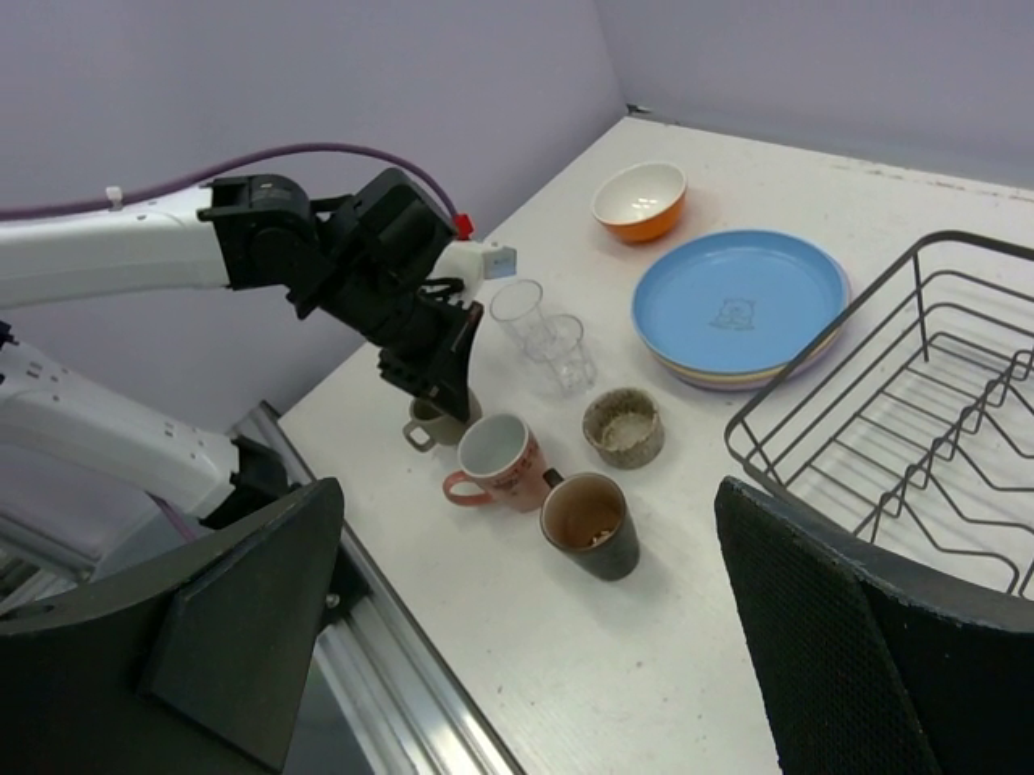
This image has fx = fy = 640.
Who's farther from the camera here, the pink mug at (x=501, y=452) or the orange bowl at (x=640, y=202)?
the orange bowl
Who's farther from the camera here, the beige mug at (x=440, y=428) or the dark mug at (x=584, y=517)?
the beige mug
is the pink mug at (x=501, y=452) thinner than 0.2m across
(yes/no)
yes
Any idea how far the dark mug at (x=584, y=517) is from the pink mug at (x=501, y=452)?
9.6cm
